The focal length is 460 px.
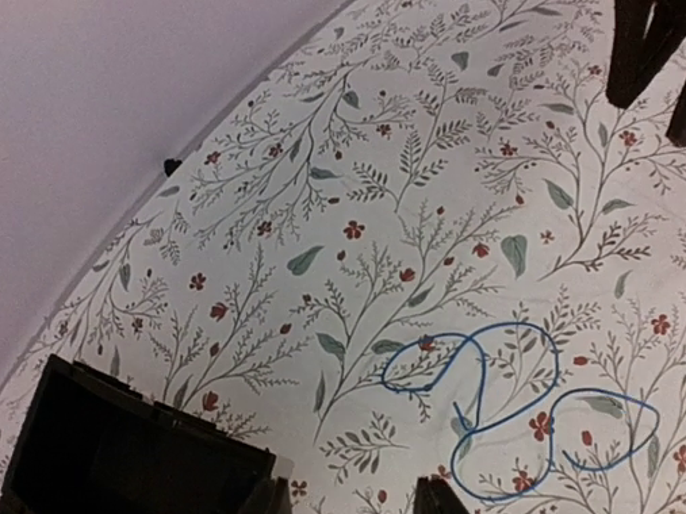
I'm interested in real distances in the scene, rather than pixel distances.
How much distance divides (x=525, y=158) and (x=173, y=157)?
0.38 meters

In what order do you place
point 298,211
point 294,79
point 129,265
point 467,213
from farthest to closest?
point 294,79, point 129,265, point 298,211, point 467,213

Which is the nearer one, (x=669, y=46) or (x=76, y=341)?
(x=669, y=46)

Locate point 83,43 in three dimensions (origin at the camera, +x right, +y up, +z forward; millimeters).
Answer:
(-248, 204, 362)

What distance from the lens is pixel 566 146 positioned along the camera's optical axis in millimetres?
339

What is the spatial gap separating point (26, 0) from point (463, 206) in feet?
1.38

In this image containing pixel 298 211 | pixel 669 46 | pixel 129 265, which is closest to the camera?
pixel 669 46

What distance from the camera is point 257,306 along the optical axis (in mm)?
354

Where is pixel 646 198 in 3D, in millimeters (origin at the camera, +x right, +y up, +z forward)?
(228, 45, 295)

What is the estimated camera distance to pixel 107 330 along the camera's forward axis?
0.39m

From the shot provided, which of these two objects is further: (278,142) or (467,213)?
(278,142)

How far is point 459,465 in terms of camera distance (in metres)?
0.25

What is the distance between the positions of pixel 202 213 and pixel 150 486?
24.9 cm

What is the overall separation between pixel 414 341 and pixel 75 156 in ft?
1.23

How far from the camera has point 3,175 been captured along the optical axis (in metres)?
0.36

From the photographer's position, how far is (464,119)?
38.3 centimetres

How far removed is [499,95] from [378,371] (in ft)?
0.88

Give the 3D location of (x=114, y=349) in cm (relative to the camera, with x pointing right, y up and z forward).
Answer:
(-20.8, -8.3, 37.9)

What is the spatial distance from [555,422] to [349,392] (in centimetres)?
13.4

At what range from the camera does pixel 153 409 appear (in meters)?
0.24

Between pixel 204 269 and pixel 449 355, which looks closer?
pixel 449 355

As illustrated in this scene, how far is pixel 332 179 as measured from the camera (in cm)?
39.3

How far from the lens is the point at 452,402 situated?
0.899 ft
